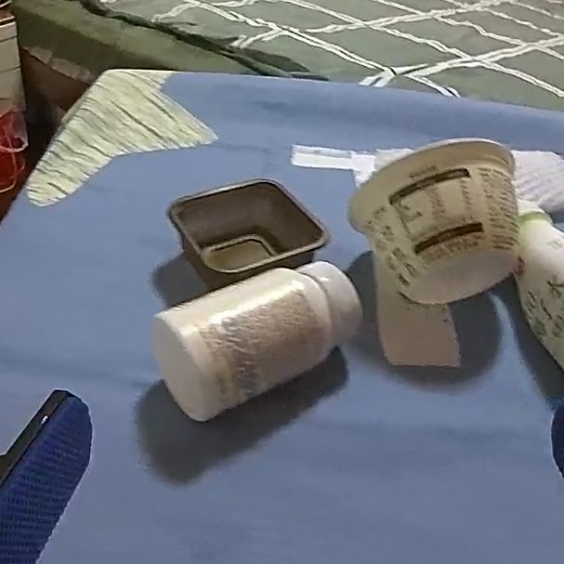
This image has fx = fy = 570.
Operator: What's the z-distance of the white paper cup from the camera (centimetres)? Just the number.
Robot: 26.1
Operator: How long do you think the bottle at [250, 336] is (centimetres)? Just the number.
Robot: 9.0
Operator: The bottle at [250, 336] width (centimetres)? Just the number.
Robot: 4.4
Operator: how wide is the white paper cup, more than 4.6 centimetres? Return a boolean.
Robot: True
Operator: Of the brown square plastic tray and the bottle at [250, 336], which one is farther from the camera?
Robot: brown square plastic tray
